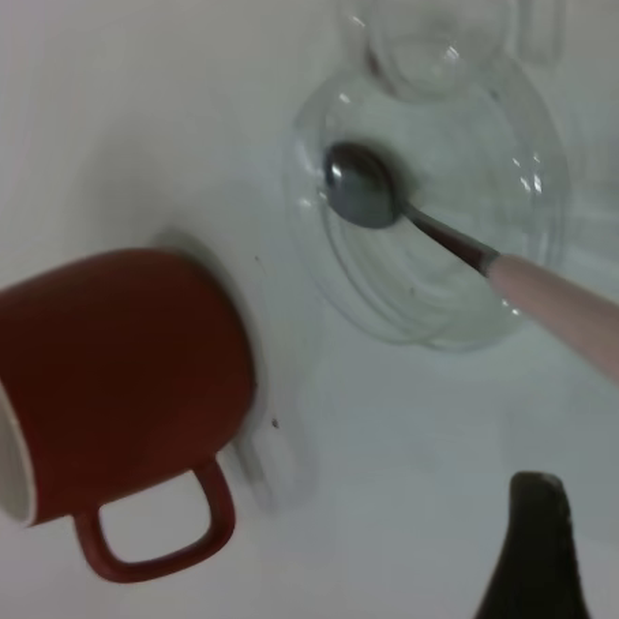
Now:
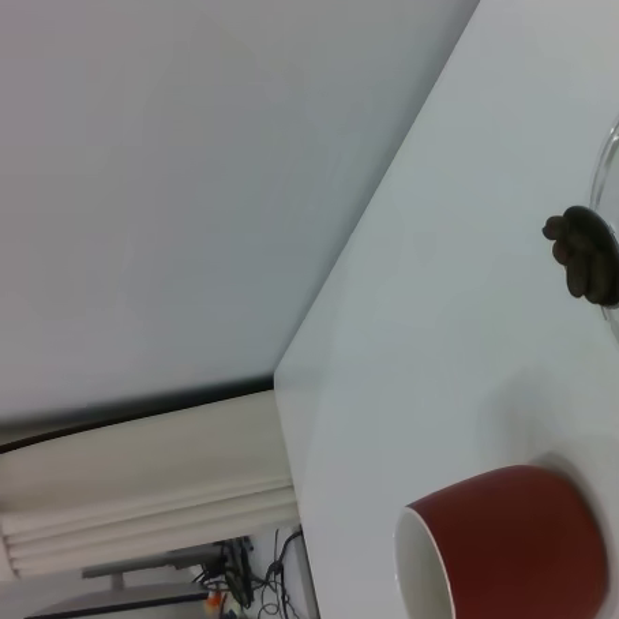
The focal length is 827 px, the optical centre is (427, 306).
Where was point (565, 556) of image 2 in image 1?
[192, 348]
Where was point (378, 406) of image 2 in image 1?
out of view
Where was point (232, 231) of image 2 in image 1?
out of view
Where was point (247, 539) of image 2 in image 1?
out of view
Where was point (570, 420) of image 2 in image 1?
[183, 179]
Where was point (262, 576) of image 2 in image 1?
out of view
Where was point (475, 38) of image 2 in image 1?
out of view
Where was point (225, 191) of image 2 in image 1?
out of view
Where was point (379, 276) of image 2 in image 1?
out of view
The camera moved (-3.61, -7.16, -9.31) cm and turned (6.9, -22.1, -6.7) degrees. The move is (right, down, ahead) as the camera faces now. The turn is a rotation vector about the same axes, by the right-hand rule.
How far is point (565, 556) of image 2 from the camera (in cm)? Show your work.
In image 1: (192, 348)
Lens distortion: small
Without the rotation = (192, 348) rotated by (-6.9, 22.1, 6.7) degrees = (507, 438)
Parallax in y = 438 - 556 = -118 px
Pixels from centre = 438 - 306 = 132 px
Depth = (focal length × move down - pixels from centre × move ahead) / parallax = (827 × (-7.16) - 132 × (-9.31)) / (-118) = (-5921.32 - (-1228.92)) / (-118) = -4692.4 / (-118) = 39.8 cm
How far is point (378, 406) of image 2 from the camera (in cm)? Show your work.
In image 1: out of view, so can't triangulate
Depth by eye ≈ 70.1 cm
